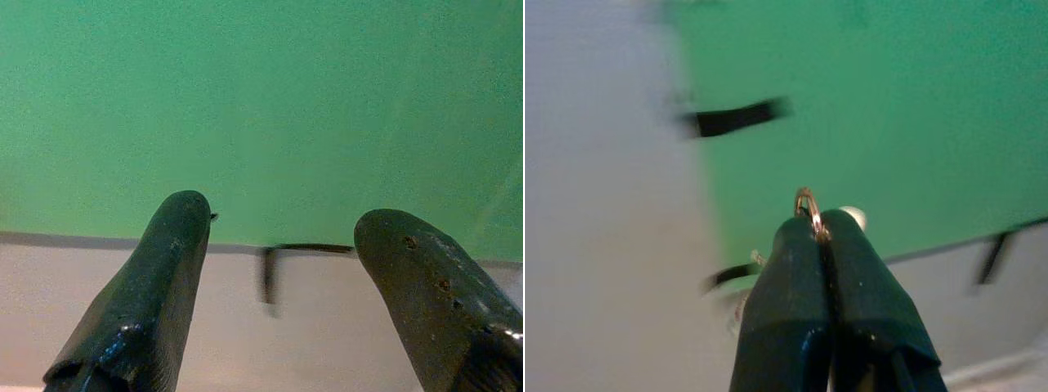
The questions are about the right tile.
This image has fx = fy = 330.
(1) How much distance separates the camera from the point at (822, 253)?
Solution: 7.6 centimetres
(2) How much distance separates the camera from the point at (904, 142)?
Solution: 24.8 centimetres
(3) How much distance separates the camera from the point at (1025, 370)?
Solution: 77.7 centimetres
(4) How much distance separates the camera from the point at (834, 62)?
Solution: 19.4 centimetres
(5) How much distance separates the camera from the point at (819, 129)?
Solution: 22.1 centimetres
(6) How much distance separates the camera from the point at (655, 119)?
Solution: 19.0 centimetres
